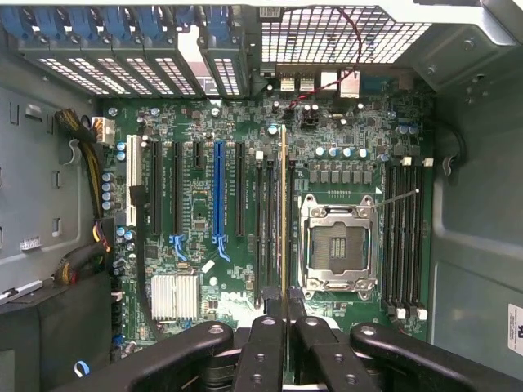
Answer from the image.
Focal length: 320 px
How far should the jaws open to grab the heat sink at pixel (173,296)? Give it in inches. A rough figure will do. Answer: 2 in.
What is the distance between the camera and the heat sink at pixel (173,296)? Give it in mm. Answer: 311 mm.
